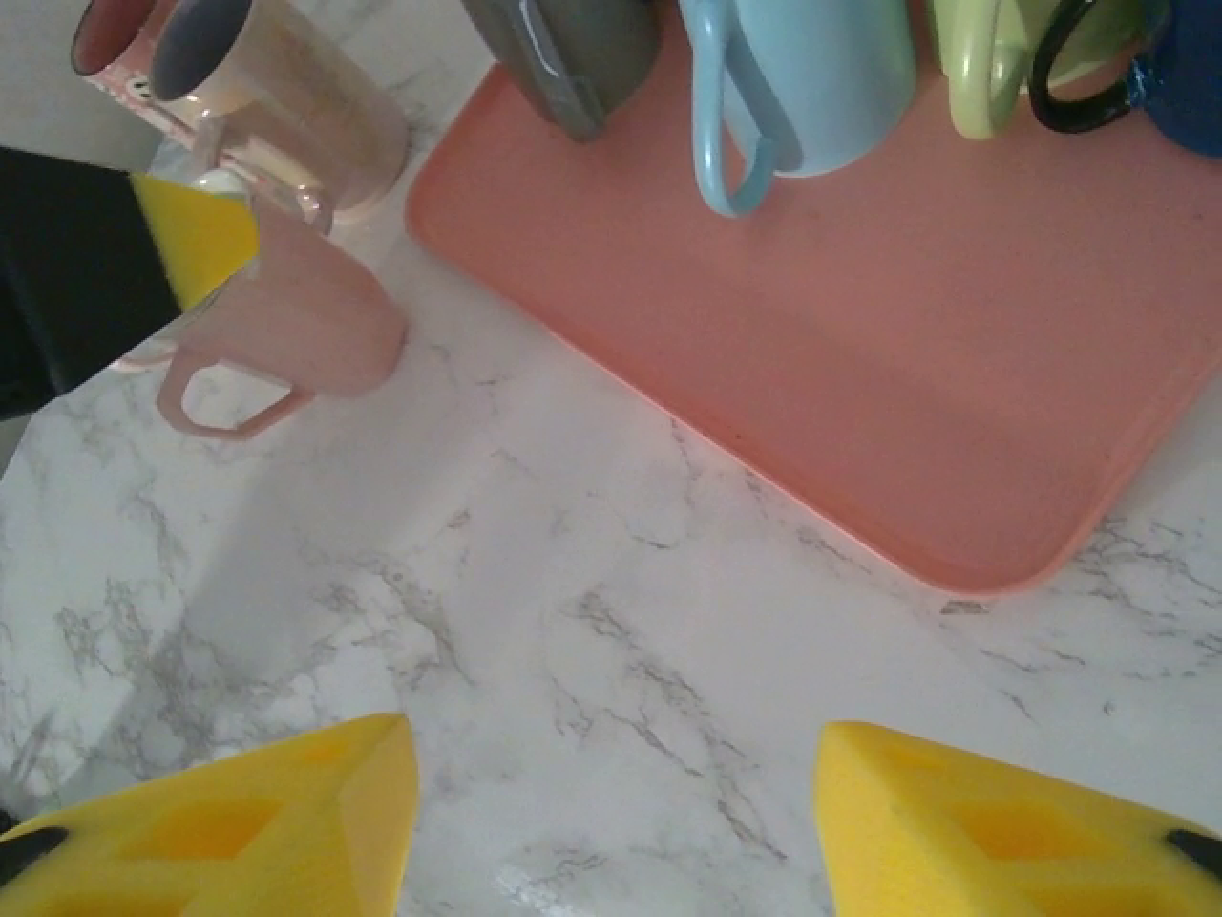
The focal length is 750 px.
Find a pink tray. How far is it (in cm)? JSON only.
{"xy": [948, 339], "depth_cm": 27.9}
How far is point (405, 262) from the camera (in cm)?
43.9
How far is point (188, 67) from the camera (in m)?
0.395
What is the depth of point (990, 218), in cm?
28.4
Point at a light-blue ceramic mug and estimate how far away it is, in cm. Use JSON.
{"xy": [808, 81], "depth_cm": 27.9}
